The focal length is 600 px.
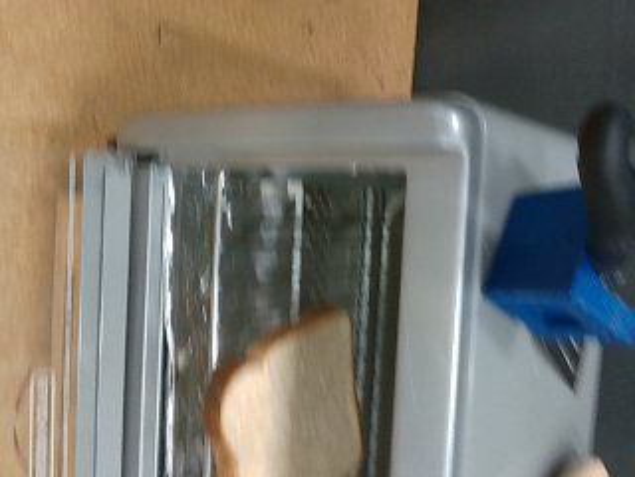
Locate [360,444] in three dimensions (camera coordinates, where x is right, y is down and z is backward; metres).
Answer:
(0.019, 0.121, -0.355)

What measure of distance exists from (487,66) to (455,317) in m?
0.420

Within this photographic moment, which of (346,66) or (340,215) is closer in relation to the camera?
(340,215)

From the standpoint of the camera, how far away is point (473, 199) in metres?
0.231

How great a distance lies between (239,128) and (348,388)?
0.160m

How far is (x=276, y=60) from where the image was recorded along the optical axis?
481mm

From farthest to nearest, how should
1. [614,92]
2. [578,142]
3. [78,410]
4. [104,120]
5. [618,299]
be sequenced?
[614,92]
[104,120]
[78,410]
[618,299]
[578,142]

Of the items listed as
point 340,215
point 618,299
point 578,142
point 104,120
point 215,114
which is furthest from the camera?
point 340,215

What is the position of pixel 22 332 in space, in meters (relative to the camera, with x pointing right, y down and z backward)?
(-0.173, 0.055, -0.347)

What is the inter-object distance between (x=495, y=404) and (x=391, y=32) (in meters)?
0.435

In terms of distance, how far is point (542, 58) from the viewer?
0.556 meters

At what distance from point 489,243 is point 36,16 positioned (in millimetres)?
276

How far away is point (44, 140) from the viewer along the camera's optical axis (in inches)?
13.71

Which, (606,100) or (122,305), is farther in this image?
(606,100)

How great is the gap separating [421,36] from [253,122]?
420 mm

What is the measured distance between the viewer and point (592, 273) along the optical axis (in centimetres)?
21.3

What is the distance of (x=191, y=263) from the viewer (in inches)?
13.00

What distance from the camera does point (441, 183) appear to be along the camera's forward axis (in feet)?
0.749

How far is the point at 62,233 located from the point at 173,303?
0.286 feet

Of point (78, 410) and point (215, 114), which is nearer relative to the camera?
point (215, 114)

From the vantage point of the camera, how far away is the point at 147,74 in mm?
395

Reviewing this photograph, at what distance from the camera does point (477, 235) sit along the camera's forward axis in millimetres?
235

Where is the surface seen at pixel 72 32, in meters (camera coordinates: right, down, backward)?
(-0.148, -0.118, -0.356)
